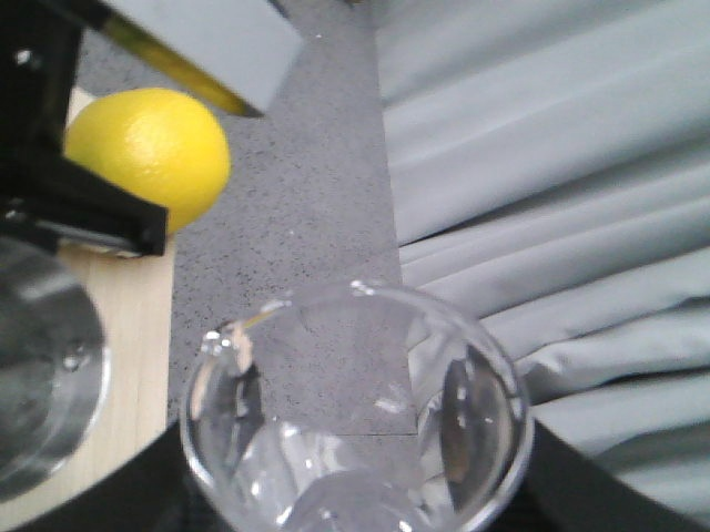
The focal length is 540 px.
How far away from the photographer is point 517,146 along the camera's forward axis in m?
0.564

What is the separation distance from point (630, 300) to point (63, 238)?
16.55 inches

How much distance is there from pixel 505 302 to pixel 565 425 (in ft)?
0.419

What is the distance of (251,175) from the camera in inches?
16.09

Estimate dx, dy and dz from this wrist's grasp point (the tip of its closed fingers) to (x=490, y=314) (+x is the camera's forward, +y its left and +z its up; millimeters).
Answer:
(426, -131, -28)

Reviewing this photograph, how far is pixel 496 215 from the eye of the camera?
580 millimetres

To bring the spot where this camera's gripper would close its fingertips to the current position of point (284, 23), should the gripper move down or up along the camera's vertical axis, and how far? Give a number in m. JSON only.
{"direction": "up", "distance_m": 0.087}

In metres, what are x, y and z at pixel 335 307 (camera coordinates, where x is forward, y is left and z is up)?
(0.094, 0.004, -0.009)

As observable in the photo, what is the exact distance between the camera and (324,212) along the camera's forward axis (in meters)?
0.488

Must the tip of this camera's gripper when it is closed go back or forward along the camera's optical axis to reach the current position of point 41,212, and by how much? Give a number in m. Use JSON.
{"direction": "forward", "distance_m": 0.044}

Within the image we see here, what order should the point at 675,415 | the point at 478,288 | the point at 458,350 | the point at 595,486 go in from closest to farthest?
the point at 595,486 → the point at 458,350 → the point at 675,415 → the point at 478,288

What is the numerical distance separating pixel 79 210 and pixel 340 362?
116 mm

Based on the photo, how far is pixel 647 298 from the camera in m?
0.441

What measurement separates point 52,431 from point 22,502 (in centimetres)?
12.4

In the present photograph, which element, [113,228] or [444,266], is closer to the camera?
[113,228]

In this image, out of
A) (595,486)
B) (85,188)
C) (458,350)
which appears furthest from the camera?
(85,188)

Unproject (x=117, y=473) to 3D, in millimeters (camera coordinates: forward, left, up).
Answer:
(75, 33, -30)

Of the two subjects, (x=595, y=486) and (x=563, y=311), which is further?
(x=563, y=311)

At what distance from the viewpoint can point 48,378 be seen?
4.60 inches

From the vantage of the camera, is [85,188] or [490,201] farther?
[490,201]

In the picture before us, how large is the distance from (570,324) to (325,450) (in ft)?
1.328

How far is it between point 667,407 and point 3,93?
0.454m

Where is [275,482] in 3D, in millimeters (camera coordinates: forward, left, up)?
(101, 15, -42)

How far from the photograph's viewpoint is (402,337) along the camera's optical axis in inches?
3.83

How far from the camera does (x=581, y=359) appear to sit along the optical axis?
450mm

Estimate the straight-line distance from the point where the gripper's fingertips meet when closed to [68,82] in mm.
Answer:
113

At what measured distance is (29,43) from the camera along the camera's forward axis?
0.397ft
